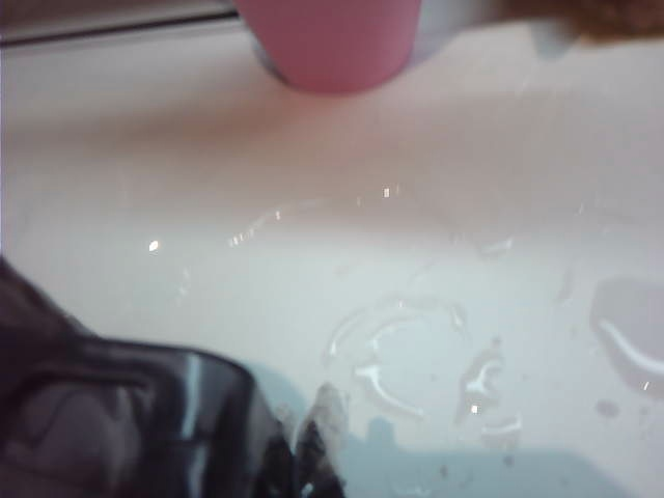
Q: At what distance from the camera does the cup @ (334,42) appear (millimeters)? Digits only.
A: 241
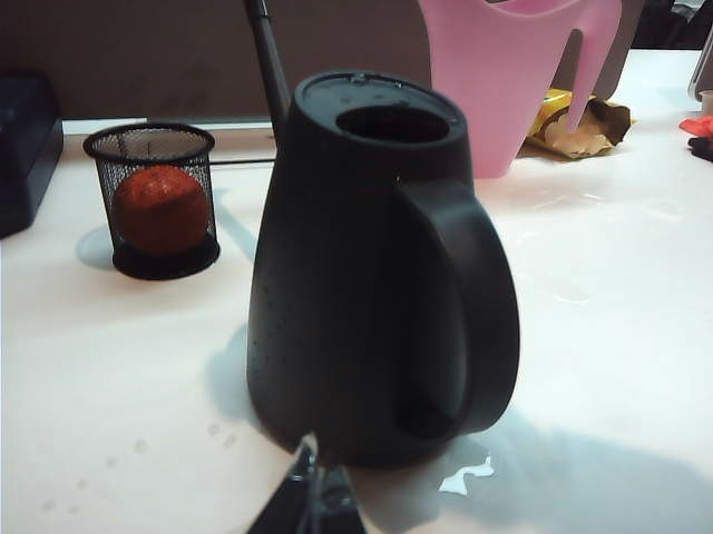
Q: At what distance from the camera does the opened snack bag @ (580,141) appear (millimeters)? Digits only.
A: 732
